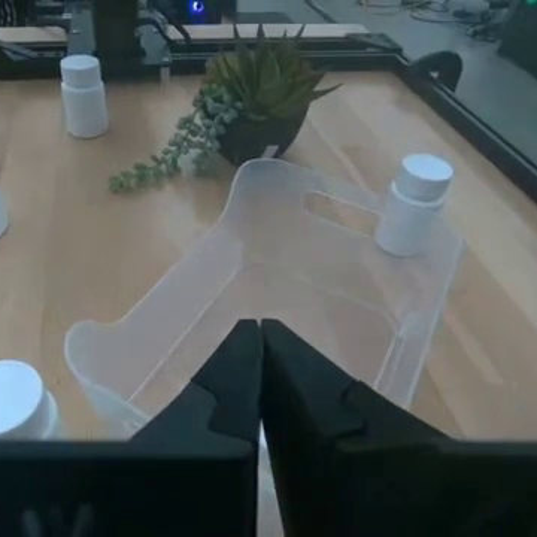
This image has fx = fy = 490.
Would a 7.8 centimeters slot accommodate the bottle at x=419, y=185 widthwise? Yes.
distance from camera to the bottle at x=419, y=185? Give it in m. 0.342 meters.
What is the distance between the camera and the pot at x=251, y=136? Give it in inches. 16.6 inches.
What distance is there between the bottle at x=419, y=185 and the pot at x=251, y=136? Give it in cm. 15.0 centimeters.
